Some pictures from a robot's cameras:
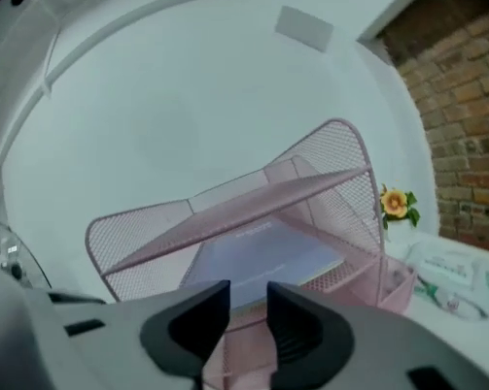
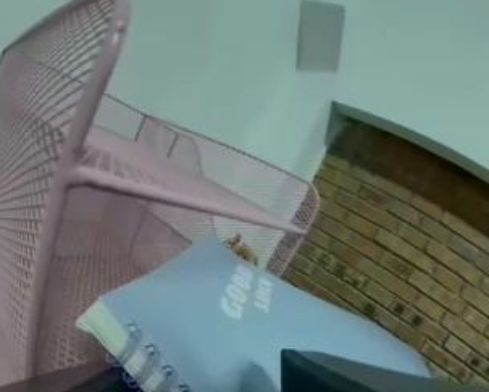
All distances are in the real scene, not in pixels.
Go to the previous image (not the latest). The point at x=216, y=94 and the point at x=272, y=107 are 190 mm apart.
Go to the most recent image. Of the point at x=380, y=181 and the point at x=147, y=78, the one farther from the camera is the point at x=380, y=181.
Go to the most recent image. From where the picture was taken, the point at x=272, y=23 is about 636 mm away.
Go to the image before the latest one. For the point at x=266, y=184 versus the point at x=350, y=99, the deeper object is the point at x=350, y=99.
